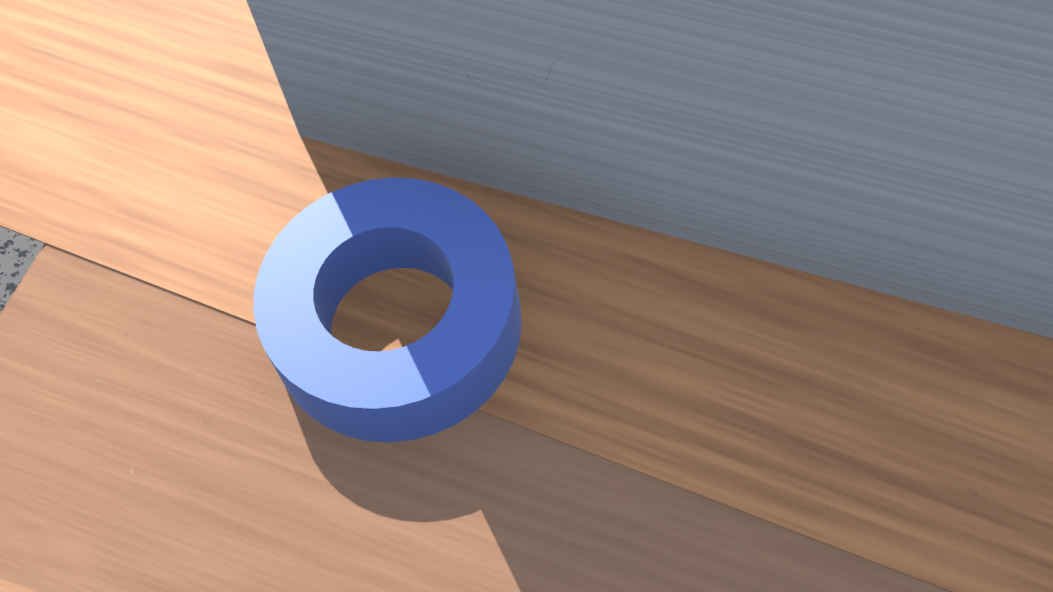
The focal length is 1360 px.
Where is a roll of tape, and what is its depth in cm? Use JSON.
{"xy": [364, 248], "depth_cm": 32.0}
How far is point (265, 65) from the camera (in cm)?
36.4
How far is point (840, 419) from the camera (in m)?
0.303
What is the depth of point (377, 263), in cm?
32.7
